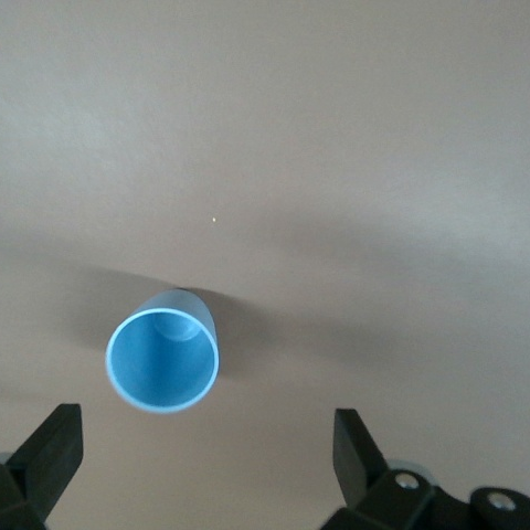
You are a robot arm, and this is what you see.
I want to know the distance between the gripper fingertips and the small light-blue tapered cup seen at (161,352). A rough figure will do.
23 cm.
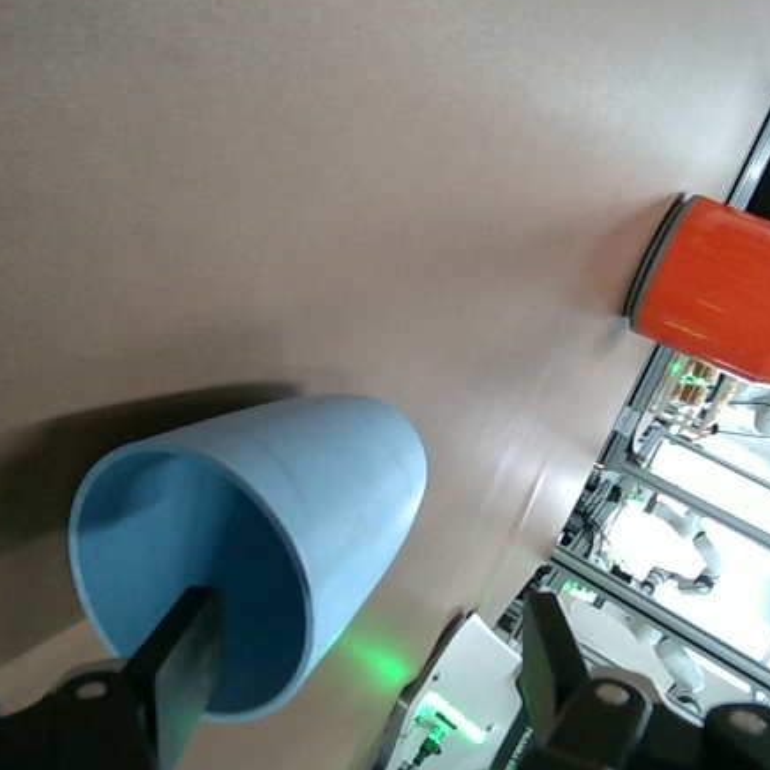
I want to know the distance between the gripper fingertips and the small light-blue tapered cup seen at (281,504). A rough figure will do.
4 cm.
